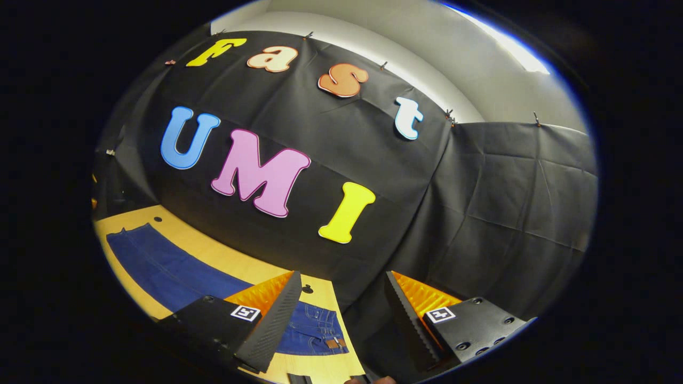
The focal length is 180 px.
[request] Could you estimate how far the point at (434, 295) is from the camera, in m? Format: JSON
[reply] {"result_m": 0.083}
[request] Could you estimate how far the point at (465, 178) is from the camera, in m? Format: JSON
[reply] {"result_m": 0.616}
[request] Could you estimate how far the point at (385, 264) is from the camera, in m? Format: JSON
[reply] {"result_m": 0.806}
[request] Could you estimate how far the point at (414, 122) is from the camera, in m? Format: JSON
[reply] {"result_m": 0.691}
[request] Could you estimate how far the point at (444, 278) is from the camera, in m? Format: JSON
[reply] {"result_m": 0.538}
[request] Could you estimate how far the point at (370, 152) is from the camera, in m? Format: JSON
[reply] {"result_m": 0.653}
